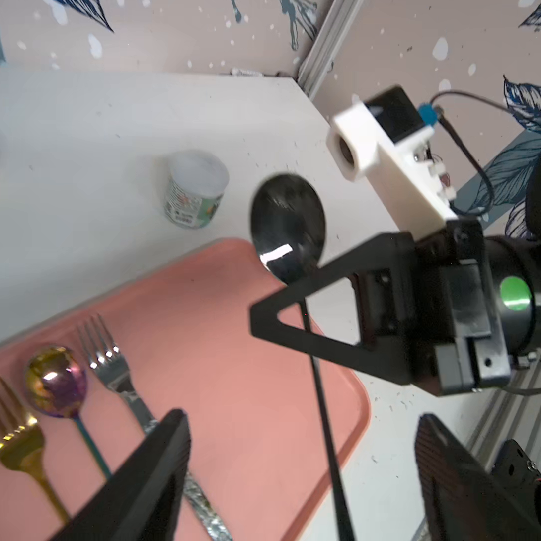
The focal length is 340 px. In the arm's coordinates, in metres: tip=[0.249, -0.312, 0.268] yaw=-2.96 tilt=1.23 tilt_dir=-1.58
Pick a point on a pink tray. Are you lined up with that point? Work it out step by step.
Pink tray: pixel (236, 380)
Where the gripper would land if lowered vertically: (161, 504)
Error right in the image: about 0.050 m
Error up in the image: about 0.099 m
Image right, in the arm's axes = (cos(yaw), sin(yaw)) = (cos(-2.96), sin(-2.96)) = (-0.984, -0.181)
Image up, in the arm's axes = (-sin(yaw), cos(yaw)) = (0.181, -0.984)
Move = error right * image right + error up * image up = 0.050 * (-0.984, -0.181) + 0.099 * (0.181, -0.984) = (-0.031, -0.106) m
Goal = tip + move = (0.249, -0.312) + (-0.031, -0.106) = (0.218, -0.418) m
Distance to move = sqrt((-0.031)^2 + (-0.106)^2) = 0.110 m
Lined up (within 0.02 m)? 0.110 >= 0.02, so no
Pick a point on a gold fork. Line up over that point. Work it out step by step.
Gold fork: pixel (18, 442)
Where the gripper would land if lowered vertically: (161, 504)
Error right in the image: about -0.112 m
Error up in the image: about 0.032 m
Image right, in the arm's axes = (cos(yaw), sin(yaw)) = (cos(-2.96), sin(-2.96)) = (-0.984, -0.181)
Image up, in the arm's axes = (-sin(yaw), cos(yaw)) = (0.181, -0.984)
Move = error right * image right + error up * image up = -0.112 * (-0.984, -0.181) + 0.032 * (0.181, -0.984) = (0.116, -0.011) m
Goal = tip + move = (0.249, -0.312) + (0.116, -0.011) = (0.365, -0.323) m
Distance to move = sqrt(0.116^2 + (-0.011)^2) = 0.117 m
Lined up to begin with (within 0.02 m)? 0.117 >= 0.02, so no
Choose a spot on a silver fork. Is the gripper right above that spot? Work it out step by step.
Silver fork: pixel (107, 359)
Where the gripper would land if lowered vertically: (161, 504)
Error right in the image: about -0.074 m
Error up in the image: about 0.098 m
Image right, in the arm's axes = (cos(yaw), sin(yaw)) = (cos(-2.96), sin(-2.96)) = (-0.984, -0.181)
Image up, in the arm's axes = (-sin(yaw), cos(yaw)) = (0.181, -0.984)
Move = error right * image right + error up * image up = -0.074 * (-0.984, -0.181) + 0.098 * (0.181, -0.984) = (0.091, -0.083) m
Goal = tip + move = (0.249, -0.312) + (0.091, -0.083) = (0.340, -0.395) m
Distance to move = sqrt(0.091^2 + (-0.083)^2) = 0.123 m
Lined up (within 0.02 m)? 0.123 >= 0.02, so no
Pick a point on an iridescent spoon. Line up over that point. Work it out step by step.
Iridescent spoon: pixel (54, 378)
Where the gripper would land if lowered vertically: (161, 504)
Error right in the image: about -0.105 m
Error up in the image: about 0.072 m
Image right, in the arm's axes = (cos(yaw), sin(yaw)) = (cos(-2.96), sin(-2.96)) = (-0.984, -0.181)
Image up, in the arm's axes = (-sin(yaw), cos(yaw)) = (0.181, -0.984)
Move = error right * image right + error up * image up = -0.105 * (-0.984, -0.181) + 0.072 * (0.181, -0.984) = (0.116, -0.052) m
Goal = tip + move = (0.249, -0.312) + (0.116, -0.052) = (0.365, -0.364) m
Distance to move = sqrt(0.116^2 + (-0.052)^2) = 0.127 m
Lined up to begin with (within 0.02 m)? 0.127 >= 0.02, so no
